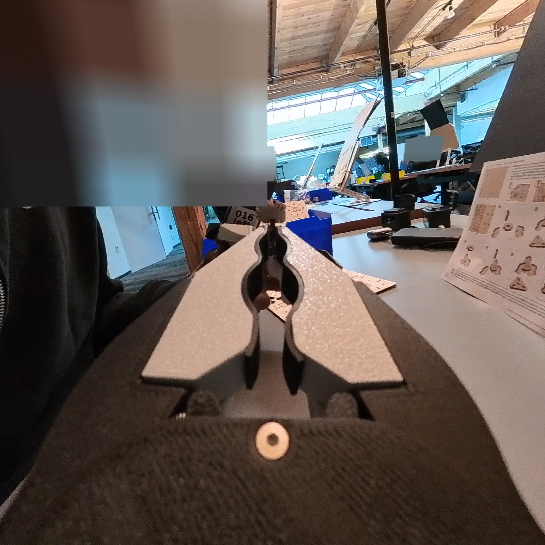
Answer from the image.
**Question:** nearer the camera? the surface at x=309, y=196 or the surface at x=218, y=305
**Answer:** Going with the surface at x=218, y=305.

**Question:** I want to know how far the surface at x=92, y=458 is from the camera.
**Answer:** Estimated at 54 mm.

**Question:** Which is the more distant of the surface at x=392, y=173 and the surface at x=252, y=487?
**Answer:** The surface at x=392, y=173 is deeper.

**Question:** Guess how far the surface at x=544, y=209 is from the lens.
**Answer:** Depth: 266 mm.

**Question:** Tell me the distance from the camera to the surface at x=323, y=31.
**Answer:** About 4466 mm from the camera.

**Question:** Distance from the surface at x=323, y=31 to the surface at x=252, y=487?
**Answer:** About 6214 mm, straight-line.

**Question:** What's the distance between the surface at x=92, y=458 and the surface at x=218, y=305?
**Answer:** About 43 mm.

